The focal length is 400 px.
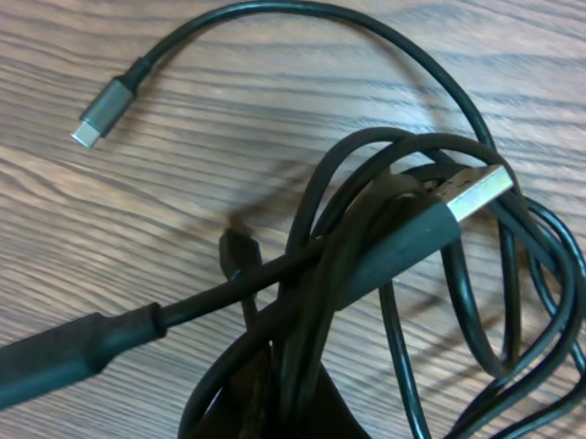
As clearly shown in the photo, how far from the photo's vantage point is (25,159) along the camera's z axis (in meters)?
0.18

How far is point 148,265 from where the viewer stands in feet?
0.61

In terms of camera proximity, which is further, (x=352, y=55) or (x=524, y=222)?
(x=352, y=55)

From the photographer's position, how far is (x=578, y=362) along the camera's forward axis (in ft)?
0.56

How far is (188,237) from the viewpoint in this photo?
183 millimetres

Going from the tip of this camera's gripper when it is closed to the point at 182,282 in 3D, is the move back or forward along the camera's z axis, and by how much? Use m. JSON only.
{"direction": "forward", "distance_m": 0.089}

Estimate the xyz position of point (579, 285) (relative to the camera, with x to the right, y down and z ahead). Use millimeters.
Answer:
(111, 26, 155)

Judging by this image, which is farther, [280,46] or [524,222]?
[280,46]

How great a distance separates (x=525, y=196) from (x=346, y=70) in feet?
0.31

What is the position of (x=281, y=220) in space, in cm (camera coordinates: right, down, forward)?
(-0.5, 0.0, 18.1)

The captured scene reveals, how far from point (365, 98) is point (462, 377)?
135 mm

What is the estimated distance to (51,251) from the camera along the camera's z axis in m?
0.19

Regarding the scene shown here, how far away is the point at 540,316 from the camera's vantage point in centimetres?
18.0

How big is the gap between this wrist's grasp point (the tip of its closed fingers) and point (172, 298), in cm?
10.5

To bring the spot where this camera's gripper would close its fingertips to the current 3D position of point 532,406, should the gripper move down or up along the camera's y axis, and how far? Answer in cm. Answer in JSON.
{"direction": "down", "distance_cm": 5.3}

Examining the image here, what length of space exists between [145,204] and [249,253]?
0.06 metres

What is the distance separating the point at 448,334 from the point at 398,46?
0.427 feet

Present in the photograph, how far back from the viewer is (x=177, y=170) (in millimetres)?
182

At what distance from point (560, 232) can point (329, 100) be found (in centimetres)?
11.3

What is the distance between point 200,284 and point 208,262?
11 mm

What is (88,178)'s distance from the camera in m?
0.18

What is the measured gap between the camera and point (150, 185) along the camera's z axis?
0.598 feet

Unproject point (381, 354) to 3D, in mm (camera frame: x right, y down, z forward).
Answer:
(41, 62, 183)

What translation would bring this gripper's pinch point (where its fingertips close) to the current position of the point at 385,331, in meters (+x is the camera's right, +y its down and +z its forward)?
(0.045, 0.017, 0.087)
